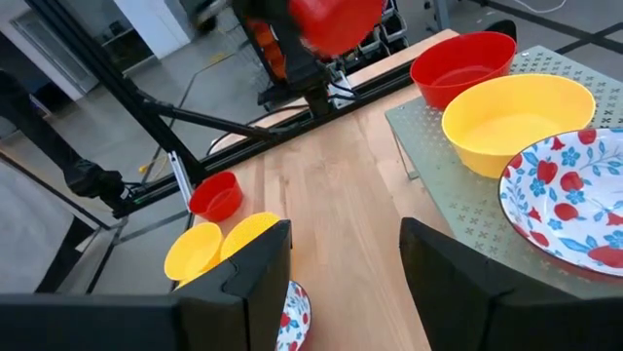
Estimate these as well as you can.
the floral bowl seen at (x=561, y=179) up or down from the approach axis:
down
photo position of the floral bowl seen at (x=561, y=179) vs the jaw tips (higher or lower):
higher
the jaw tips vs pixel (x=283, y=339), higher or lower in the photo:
higher
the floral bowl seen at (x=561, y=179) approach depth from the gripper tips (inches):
5.3
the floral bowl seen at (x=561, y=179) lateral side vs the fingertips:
right
